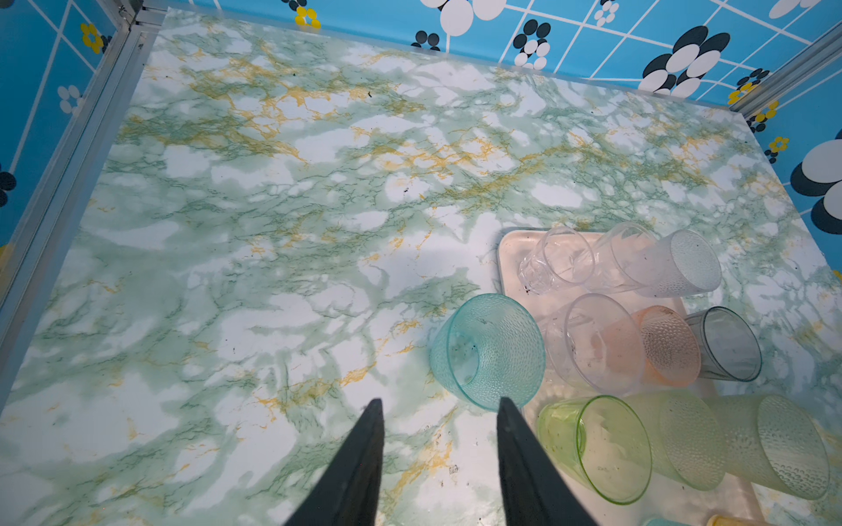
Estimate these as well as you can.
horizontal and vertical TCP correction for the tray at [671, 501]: 25 cm right, 29 cm down.
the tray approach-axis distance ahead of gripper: 10 cm.
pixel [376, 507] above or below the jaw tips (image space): Below.
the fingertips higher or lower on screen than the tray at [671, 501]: Higher.
